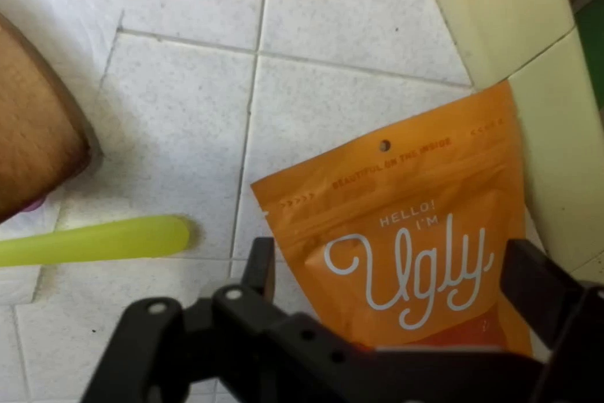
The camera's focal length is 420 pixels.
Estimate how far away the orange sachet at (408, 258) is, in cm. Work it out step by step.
Physical size ≈ 12.9 cm
Edges: (307, 298), (523, 215)
Apparent size = √((523 − 307)² + (298 − 215)²) = 231 px
Distance from the camera = focal length × physical size ÷ apparent size = 420 × 12.9 ÷ 231 = 23.5 cm
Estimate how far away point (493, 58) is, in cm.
19.9
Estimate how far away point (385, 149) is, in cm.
21.2
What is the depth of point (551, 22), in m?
0.196
